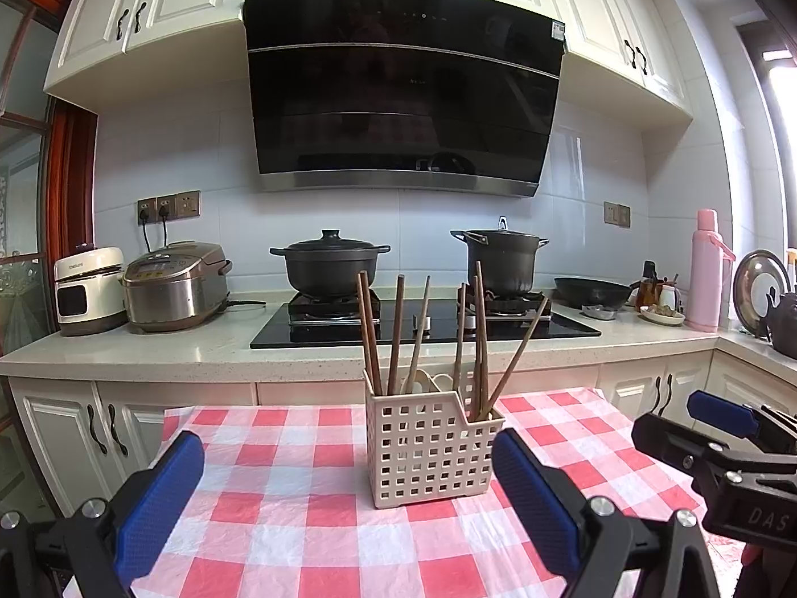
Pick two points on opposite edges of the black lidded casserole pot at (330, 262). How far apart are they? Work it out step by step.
Actual size: about 27.2 cm
Edge pixels: (289, 280), (389, 245)
Size in pixels = sqrt((389 - 289)^2 + (280 - 245)^2) = 106 px
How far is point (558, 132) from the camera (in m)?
1.032
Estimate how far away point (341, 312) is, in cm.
82.4
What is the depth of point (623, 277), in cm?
118.7
